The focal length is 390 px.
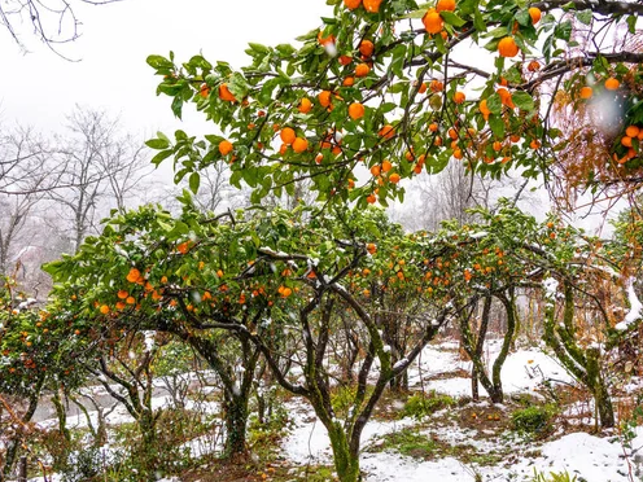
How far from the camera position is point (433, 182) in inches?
924

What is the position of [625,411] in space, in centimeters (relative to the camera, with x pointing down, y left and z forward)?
(136, -242, 309)

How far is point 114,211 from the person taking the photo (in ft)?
8.88

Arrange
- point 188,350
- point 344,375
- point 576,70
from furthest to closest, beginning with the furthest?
point 344,375, point 188,350, point 576,70

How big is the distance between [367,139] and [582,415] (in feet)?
17.6

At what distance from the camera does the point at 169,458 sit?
5.39 m

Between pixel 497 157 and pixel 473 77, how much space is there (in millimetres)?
520

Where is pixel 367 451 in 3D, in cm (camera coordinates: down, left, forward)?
(280, -62, 527)

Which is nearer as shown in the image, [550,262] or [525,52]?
[525,52]

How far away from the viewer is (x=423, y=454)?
502cm

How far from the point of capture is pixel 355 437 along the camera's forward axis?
3.70 meters

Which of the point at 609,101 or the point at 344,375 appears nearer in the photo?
the point at 609,101

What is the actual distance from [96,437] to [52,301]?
3226 mm

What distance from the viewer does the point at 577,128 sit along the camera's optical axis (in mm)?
1733

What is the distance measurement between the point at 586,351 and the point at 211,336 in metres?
4.53

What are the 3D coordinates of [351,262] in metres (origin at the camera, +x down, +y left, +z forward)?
(0.19, -0.27, 3.45)

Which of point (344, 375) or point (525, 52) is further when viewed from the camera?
point (344, 375)

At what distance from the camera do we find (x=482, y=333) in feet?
22.0

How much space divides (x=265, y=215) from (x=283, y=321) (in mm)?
3851

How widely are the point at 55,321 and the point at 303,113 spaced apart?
4.12 metres

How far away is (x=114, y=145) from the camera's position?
18.6 metres

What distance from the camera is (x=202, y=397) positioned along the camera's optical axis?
251 inches

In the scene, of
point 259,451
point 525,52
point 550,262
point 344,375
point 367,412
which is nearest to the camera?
point 525,52
